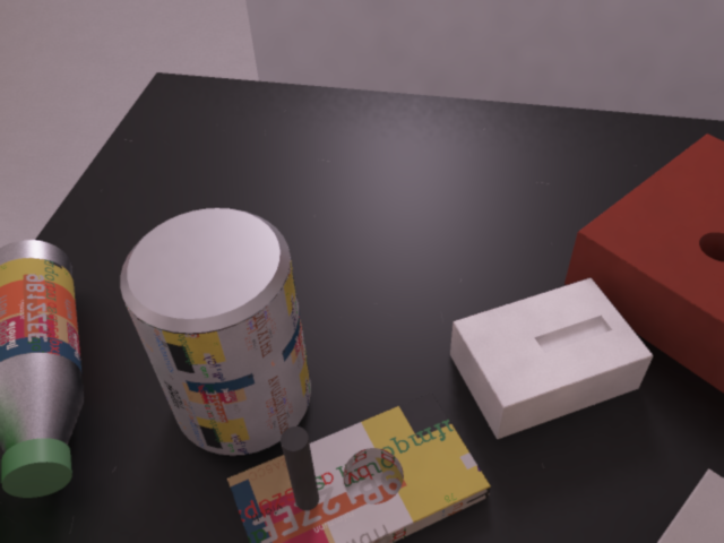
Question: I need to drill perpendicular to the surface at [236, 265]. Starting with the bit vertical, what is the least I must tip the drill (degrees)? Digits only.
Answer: 0

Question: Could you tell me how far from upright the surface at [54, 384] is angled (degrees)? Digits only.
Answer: 42

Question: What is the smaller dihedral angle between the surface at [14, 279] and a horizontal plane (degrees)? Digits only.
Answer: 1

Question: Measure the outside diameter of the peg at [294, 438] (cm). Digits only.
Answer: 1.1

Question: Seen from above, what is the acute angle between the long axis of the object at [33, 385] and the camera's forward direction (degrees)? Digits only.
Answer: 17

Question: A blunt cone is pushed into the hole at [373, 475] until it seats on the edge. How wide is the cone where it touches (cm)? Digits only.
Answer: 2.9

